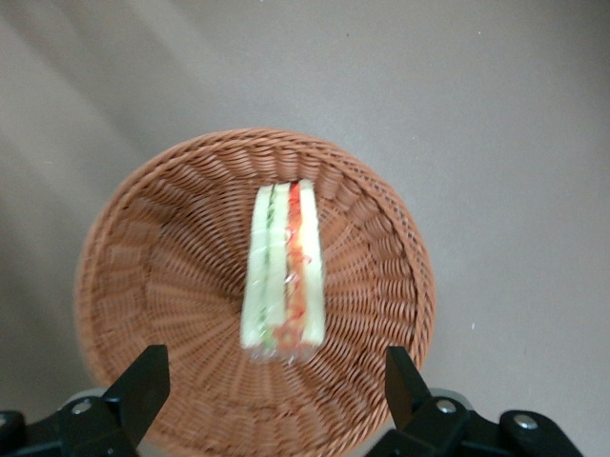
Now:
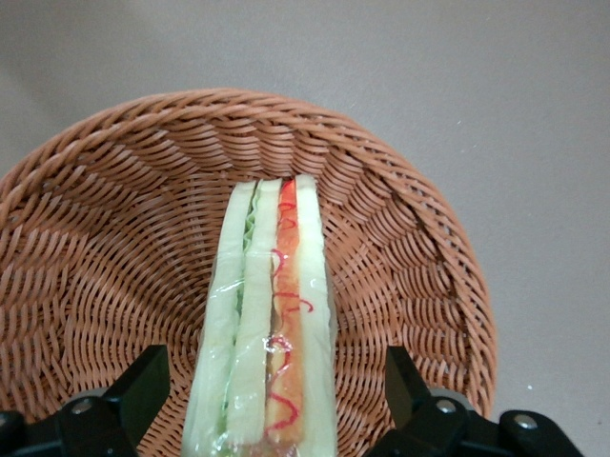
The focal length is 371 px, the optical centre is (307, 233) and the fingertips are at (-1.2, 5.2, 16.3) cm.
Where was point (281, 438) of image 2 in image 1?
[294, 324]
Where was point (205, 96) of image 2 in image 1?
[241, 133]
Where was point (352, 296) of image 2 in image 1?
[341, 261]
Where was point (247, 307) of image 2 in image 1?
[272, 260]
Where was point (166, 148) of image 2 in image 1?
[214, 165]
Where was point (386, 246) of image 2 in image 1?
[363, 226]
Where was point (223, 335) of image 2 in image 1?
[259, 276]
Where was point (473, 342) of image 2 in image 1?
[418, 286]
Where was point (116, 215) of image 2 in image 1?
[179, 210]
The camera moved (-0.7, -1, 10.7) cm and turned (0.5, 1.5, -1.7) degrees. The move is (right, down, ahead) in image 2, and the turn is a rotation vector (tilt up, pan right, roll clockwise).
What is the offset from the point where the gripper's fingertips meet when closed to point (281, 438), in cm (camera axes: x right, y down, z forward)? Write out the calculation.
In image 1: (294, 324)
Lens distortion: small
Corrected for the turn = (294, 324) rotated by (-0.5, -1.5, 1.7) degrees = (281, 327)
Shift in y = 327 - 438 = -111 px
Pixels from centre = 327 - 233 = 94 px
Depth = (focal length · move down - pixels from centre · move ahead) / shift = (371 · (-1) - 94 · 10.7) / (-111) = (-371 - 1005.8) / (-111) = -1376.8 / (-111) = 12.4 cm
Right of the camera = (x - centre x) · depth / focal length = (281 - 307) · 12.4 / 371 = -0.9 cm
Down from the camera = (y - centre y) · depth / focal length = (438 - 233) · 12.4 / 371 = 6.9 cm
From the fingertips = (right, down, depth) - fingertips = (-0.9, 6.9, 12.4) - (-1.2, 5.2, 16.3) = (0.3, 1.7, -3.9) cm
Between the fingers? maybe
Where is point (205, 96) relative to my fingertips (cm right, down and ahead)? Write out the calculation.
In image 1: (241, 133)
Lens distortion: small
Corrected for the turn = (241, 133) rotated by (-0.5, -1.5, 1.7) degrees = (234, 134)
Shift in y = 134 - 96 = 38 px
Pixels from centre = 134 - 233 = -99 px
Depth = (focal length · move down - pixels from centre · move ahead) / shift = (371 · (-1) - (-99) · 10.7) / 38 = (-371 - (-1059.3)) / 38 = 688.3 / 38 = 18.1 cm
Right of the camera = (x - centre x) · depth / focal length = (205 - 307) · 18.1 / 371 = -5.0 cm
Down from the camera = (y - centre y) · depth / focal length = (96 - 233) · 18.1 / 371 = -6.7 cm
From the fingertips = (right, down, depth) - fingertips = (-5.0, -6.7, 18.1) - (-1.2, 5.2, 16.3) = (-3.8, -11.9, 1.8) cm
Between the fingers? no
